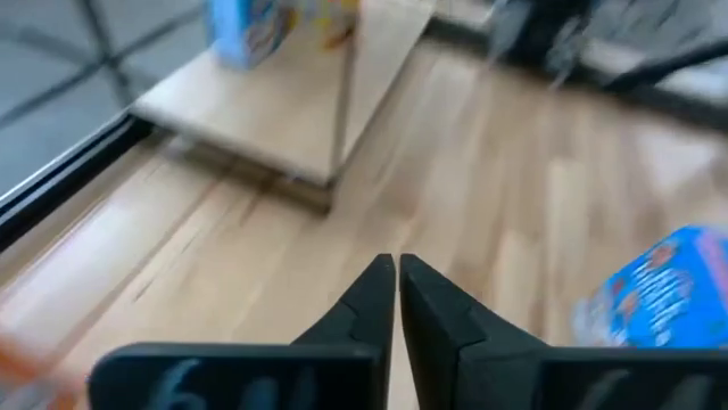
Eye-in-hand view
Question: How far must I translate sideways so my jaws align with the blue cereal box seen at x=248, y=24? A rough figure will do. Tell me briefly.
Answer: About 12 centimeters left.

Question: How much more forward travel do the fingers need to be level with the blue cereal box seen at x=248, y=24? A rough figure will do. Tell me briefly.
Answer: Still 29 centimeters.

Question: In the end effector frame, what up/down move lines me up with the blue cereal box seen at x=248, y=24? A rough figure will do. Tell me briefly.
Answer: You need 10 centimeters up.

